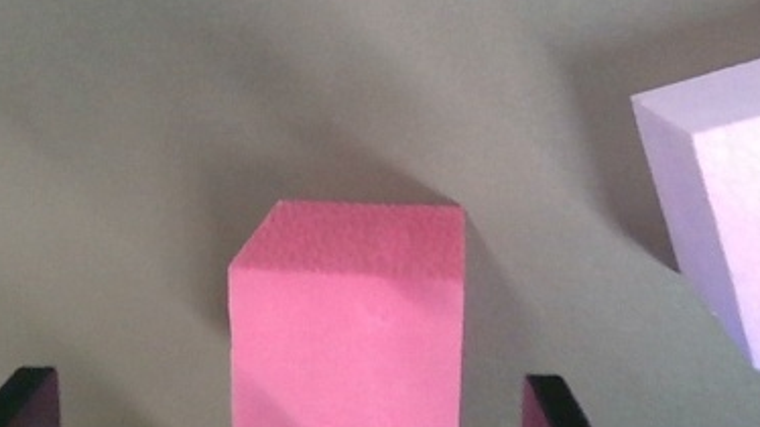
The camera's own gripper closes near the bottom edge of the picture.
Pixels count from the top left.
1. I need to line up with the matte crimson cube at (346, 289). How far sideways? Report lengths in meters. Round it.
0.01 right
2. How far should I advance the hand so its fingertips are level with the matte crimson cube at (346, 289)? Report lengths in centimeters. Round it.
4
